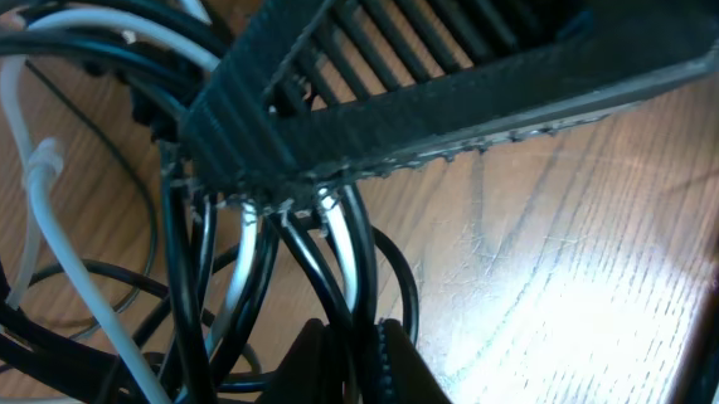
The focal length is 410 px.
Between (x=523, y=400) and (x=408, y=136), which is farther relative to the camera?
(x=523, y=400)

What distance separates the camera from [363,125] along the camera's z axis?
0.07 metres

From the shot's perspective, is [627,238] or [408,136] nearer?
[408,136]

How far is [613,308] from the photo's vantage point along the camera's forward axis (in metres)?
0.29

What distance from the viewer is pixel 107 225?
0.30 meters

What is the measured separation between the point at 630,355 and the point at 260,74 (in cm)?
33.1

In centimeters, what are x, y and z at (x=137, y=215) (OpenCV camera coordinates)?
(-16.2, 1.0, 29.6)

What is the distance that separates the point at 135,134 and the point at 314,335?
0.918 ft

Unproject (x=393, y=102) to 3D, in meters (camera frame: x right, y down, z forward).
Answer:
(0.005, -0.016, 0.065)

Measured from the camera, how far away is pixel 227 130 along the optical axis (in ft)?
0.23

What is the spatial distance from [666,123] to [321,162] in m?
0.33

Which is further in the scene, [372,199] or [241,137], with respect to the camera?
[372,199]

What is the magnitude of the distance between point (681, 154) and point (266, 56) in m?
0.34

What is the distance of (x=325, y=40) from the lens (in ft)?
0.22

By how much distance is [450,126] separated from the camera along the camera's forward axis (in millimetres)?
63

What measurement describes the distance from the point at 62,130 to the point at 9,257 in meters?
0.10

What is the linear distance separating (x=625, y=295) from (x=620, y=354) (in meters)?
0.04

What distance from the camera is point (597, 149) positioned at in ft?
0.98

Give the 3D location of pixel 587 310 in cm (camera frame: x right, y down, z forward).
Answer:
(16.2, 7.7, 29.2)

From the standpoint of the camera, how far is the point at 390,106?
2.55 inches

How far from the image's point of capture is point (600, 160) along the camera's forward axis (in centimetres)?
29.9
